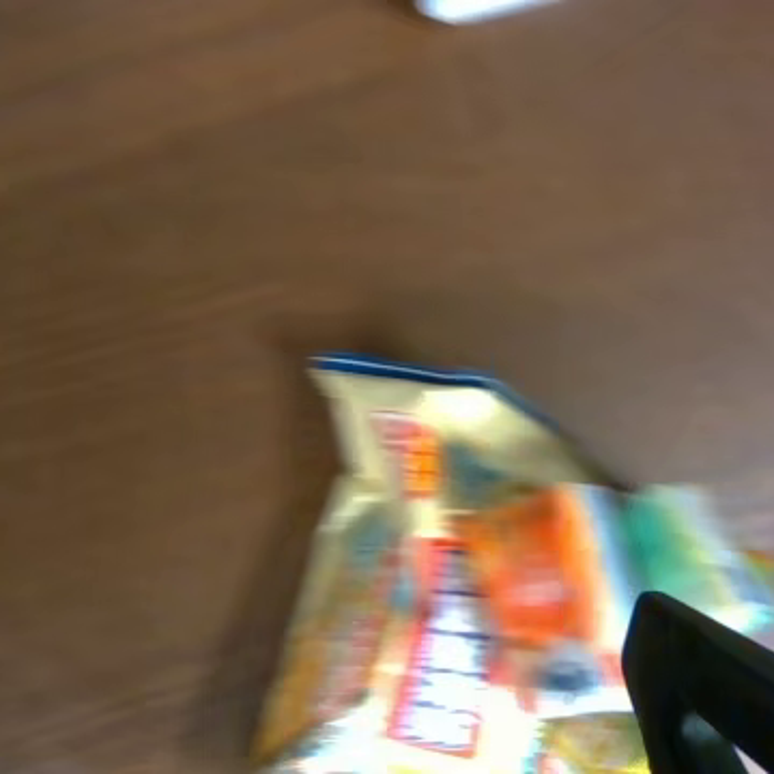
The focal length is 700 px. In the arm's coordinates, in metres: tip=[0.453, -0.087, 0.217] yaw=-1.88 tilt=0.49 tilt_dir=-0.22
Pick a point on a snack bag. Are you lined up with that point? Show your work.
Snack bag: at (392, 699)
Spot straight below the gripper: (307, 475)
Error right in the picture ≈ 0.035 m
Error up in the picture ≈ -0.083 m
Picture right, in the arm's axes = (cos(yaw), sin(yaw)) = (cos(-1.88), sin(-1.88)) = (-0.304, -0.953)
Picture up, in the arm's axes = (-sin(yaw), cos(yaw)) = (0.953, -0.304)
Move = error right × picture right + error up × picture up = 0.035 × (-0.304, -0.953) + (-0.083) × (0.953, -0.304) = (-0.090, -0.008) m
New position = tip + move = (0.453, -0.087) + (-0.090, -0.008) = (0.363, -0.095) m
Length of the move = √((-0.090)² + (-0.008)²) = 0.090 m
Lined up (within 0.02 m)? 0.090 ≥ 0.02, so no
